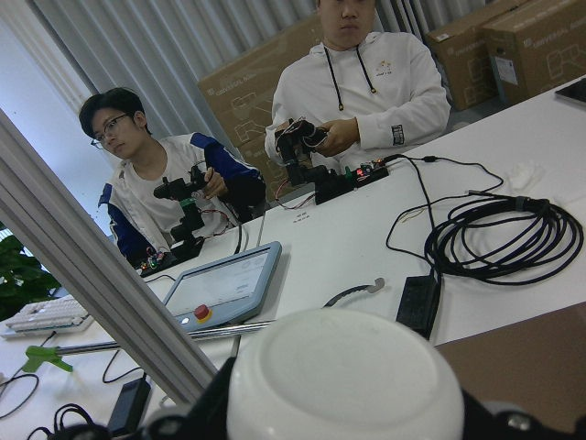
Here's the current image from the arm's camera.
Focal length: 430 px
### How far is the spot at (24, 46) from me, looking through this camera, in cm?
310.2

### what is distance of the spot at (393, 260) to the camera
(Unit: cm)
77.7

### Could you estimate how far the spot at (294, 229) is from the camera, in cm?
104.1

### Estimate depth: the spot at (76, 27). (Unit: cm)
305.0

### How far does the camera sit from the spot at (240, 254), in cm?
98.9

### Can you tell how far the spot at (80, 233) is from the camera, in cm?
40.1

